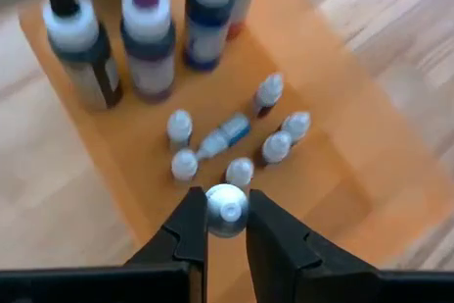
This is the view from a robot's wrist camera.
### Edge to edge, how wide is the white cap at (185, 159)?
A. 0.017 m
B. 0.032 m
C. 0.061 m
A.

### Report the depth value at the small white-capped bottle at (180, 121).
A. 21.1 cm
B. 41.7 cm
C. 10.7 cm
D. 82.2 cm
A.

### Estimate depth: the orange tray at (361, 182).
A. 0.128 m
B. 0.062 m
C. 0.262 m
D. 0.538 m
C.

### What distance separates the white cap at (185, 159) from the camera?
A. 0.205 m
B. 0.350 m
A.

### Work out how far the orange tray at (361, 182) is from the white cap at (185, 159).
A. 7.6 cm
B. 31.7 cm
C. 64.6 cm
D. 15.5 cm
D.

